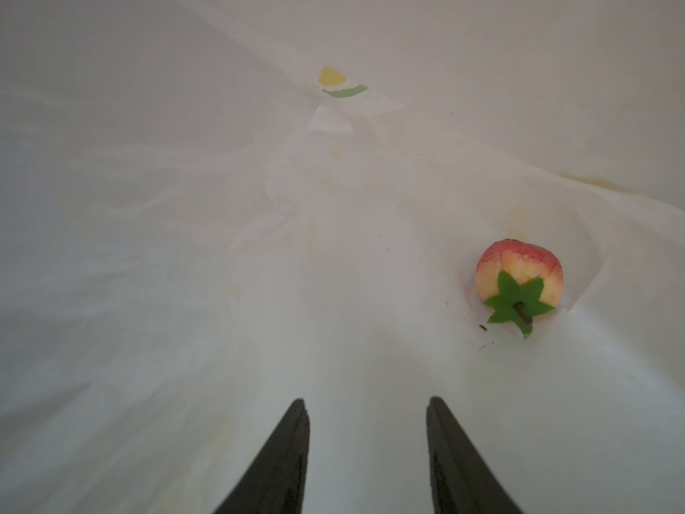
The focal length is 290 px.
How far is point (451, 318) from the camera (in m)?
0.20
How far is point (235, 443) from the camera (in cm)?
16.3
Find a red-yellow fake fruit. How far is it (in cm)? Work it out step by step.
Pixel: (519, 277)
Opposite edges: (503, 322), (533, 244)
Span in the image = sqrt((533 - 503)^2 + (322 - 244)^2) = 84 px
Real span: about 5.4 cm
Distance = focal length * real span / span in the image = 290 * 5.4 / 84 = 18.6 cm
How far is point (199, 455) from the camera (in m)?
0.16
